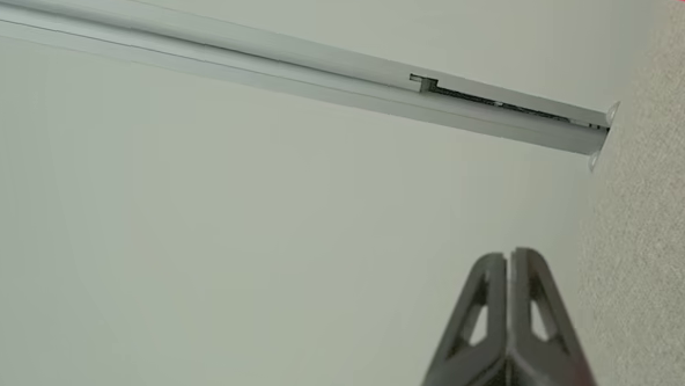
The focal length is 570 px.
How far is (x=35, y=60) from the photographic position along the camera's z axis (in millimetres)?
787

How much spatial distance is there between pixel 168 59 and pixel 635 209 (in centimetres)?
61.0

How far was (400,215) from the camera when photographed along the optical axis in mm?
793

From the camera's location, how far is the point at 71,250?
894 millimetres

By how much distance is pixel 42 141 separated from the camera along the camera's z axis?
0.83m

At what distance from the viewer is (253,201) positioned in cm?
82.2

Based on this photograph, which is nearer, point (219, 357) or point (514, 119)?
point (514, 119)

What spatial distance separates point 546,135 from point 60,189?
638mm

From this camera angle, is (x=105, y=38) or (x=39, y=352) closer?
(x=105, y=38)

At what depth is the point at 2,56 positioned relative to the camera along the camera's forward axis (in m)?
0.79

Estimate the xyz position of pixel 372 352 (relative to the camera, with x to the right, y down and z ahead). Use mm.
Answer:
(44, 247, 888)

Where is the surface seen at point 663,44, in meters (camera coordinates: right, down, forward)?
(0.204, -0.098, 0.336)

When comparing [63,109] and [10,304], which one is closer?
[63,109]

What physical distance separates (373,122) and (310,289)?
0.880ft

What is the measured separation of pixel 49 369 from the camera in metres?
0.98

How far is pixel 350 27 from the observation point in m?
0.71

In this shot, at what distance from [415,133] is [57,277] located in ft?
1.79

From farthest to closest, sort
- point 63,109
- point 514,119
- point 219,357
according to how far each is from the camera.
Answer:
point 219,357 > point 63,109 > point 514,119

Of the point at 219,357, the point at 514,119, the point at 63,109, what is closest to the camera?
the point at 514,119

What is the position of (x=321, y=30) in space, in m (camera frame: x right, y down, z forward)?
(-0.023, -0.191, 0.716)

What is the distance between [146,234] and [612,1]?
683 millimetres

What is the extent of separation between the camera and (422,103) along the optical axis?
0.72m

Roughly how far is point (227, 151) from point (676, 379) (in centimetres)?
65.9
